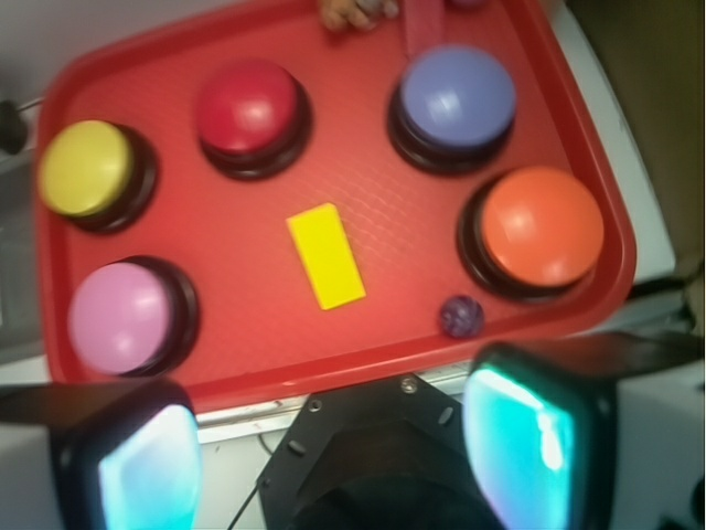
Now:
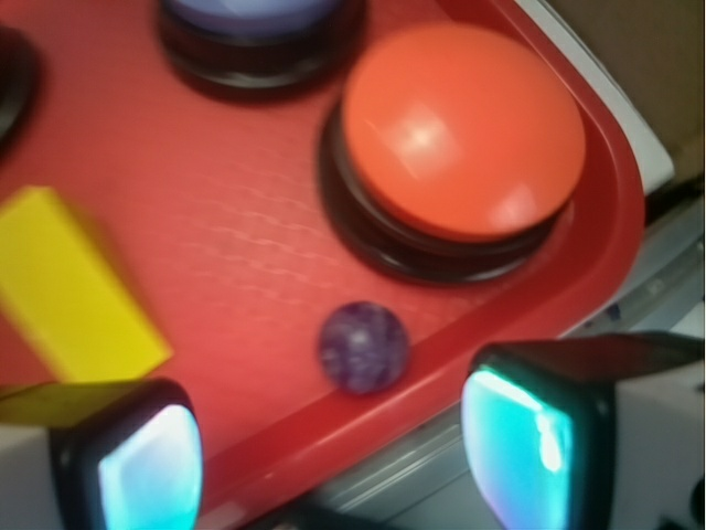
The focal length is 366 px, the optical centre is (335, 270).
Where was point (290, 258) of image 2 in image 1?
[433, 264]
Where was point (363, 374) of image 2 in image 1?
[460, 328]
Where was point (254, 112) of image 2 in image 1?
[431, 178]
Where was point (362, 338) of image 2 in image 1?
[464, 312]
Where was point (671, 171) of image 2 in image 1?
[671, 268]
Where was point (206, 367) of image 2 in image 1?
[382, 305]
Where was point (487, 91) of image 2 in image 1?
[557, 213]
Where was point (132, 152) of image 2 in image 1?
[362, 187]
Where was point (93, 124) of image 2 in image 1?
[342, 164]
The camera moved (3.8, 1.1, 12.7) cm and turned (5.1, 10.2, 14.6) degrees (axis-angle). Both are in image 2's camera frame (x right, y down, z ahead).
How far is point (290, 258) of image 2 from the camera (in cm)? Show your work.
Same point in image 1: (433, 264)
Lens distortion: small
Without the rotation = (433, 264) rotated by (-5.1, -10.2, -14.6) degrees = (366, 280)
Disparity in x = 366 - 290 = 76 px
Pixels from centre = 366 - 335 = 31 px
Depth = (focal length × move right - pixels from centre × move ahead) / disparity = (366 × 3.8 - 31 × 12.7) / 76 = (1390.8 - 393.7) / 76 = 997.1 / 76 = 13.1 cm
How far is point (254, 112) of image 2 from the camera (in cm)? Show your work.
Same point in image 1: (431, 178)
Lens distortion: small
Without the rotation = (431, 178) rotated by (-5.1, -10.2, -14.6) degrees = (342, 201)
Disparity in y = 201 - 112 = 89 px
Pixels from centre = 201 - 270 = -69 px
Depth = (focal length × move down - pixels from centre × move ahead) / disparity = (366 × 1.1 - (-69) × 12.7) / 89 = (402.6 - (-876.3)) / 89 = 1278.9 / 89 = 14.4 cm
